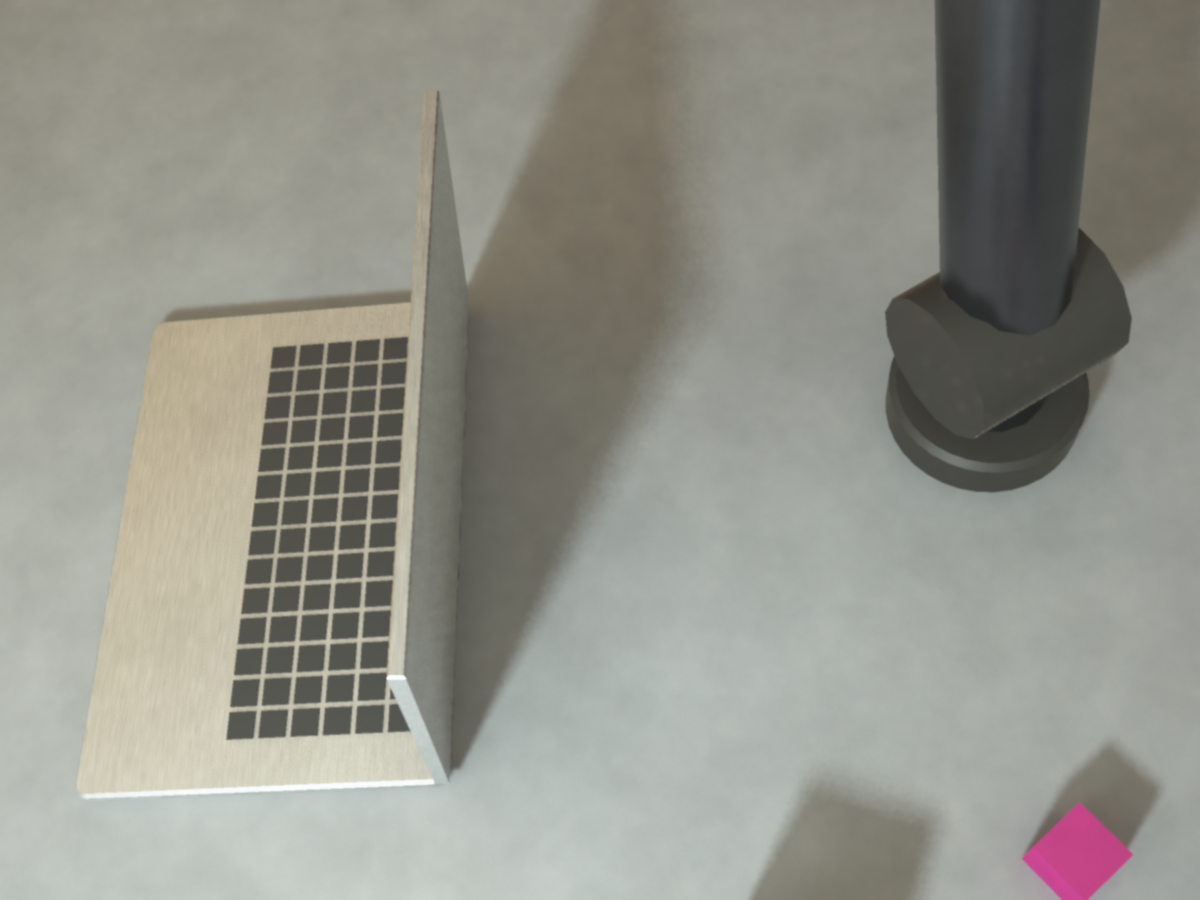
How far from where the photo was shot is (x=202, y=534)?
2.633ft

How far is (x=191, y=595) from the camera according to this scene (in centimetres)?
78.5

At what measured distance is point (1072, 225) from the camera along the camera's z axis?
61.6 centimetres

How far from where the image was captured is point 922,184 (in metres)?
0.87

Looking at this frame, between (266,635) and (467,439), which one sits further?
(467,439)

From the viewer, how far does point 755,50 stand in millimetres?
940

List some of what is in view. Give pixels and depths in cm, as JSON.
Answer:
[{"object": "block", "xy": [1077, 855], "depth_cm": 63.6}]

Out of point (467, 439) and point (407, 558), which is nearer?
point (407, 558)

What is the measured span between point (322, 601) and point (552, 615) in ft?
0.45

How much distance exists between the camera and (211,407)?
844 mm

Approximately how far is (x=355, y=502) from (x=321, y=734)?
14.5cm

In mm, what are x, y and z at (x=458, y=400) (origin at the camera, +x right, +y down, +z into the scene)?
(-86, -30, 785)

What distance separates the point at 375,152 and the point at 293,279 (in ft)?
0.39

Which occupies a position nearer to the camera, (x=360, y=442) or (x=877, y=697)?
(x=877, y=697)

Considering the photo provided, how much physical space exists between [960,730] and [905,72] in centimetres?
47.1

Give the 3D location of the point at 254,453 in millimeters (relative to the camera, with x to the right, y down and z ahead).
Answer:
(-221, 2, 824)

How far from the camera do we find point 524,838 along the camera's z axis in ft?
2.32

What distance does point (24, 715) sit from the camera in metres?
0.78
